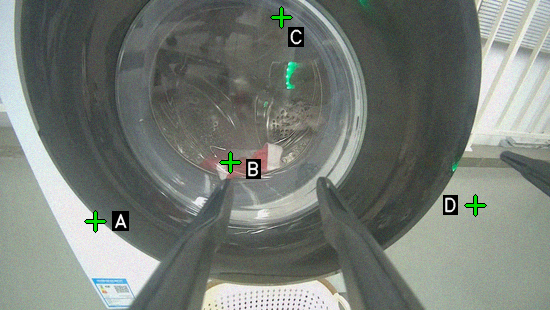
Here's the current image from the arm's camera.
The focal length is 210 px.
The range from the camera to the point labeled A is 33.9 cm.
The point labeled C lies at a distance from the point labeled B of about 24.9 cm.
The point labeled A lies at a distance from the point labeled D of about 146.3 cm.
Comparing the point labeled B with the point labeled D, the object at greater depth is the point labeled D.
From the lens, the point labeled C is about 25.7 cm away.
